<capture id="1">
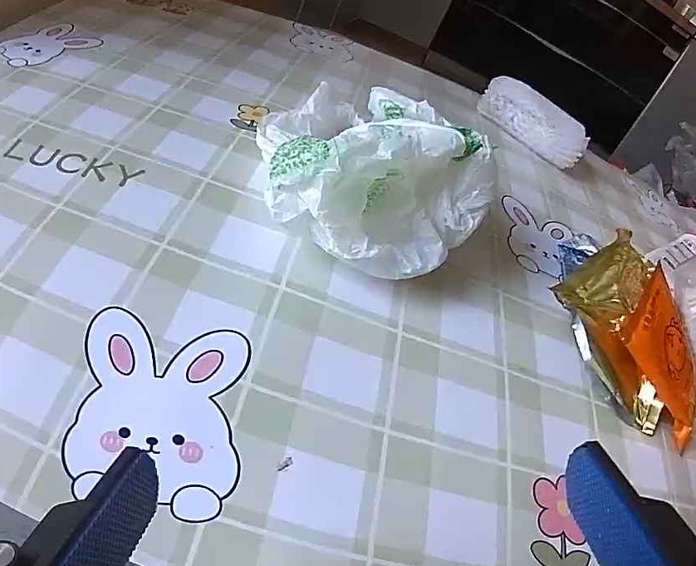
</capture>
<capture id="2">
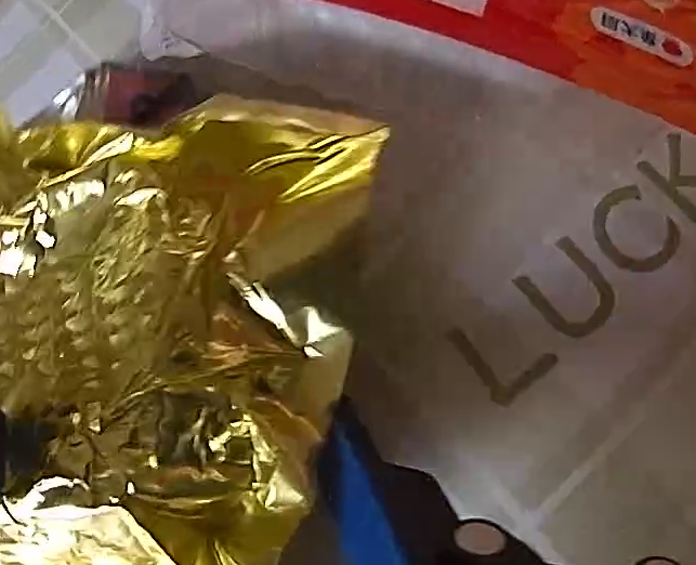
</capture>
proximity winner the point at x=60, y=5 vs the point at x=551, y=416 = The point at x=551, y=416.
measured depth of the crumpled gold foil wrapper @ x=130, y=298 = 4.0 inches.
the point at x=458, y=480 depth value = 4.6 inches.
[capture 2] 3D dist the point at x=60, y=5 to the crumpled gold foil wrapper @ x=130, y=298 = 7.3 inches.
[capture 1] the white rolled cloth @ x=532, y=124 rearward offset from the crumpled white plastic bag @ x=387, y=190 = 9.5 inches.
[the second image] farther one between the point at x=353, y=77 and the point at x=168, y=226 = The point at x=353, y=77.
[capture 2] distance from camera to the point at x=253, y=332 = 4.1 inches.
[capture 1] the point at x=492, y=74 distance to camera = 78.8 inches.
